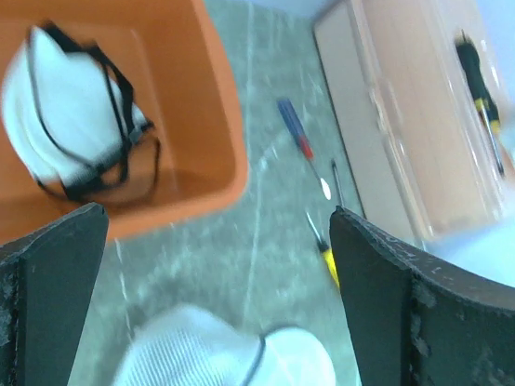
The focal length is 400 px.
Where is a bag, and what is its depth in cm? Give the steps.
Pixel: (76, 125)
Edge pixels: (27, 37), (113, 188)
Size in pixels = √((113 − 27)² + (188 − 37)²) = 174 px
True size ≈ 16.7 cm
Depth = focal length × true size ÷ size in pixels = 400 × 16.7 ÷ 174 = 38.4 cm
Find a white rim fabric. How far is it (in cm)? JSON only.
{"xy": [189, 351], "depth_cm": 35.8}
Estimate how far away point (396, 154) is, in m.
0.607
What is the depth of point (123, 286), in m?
0.430
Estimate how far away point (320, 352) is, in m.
0.559
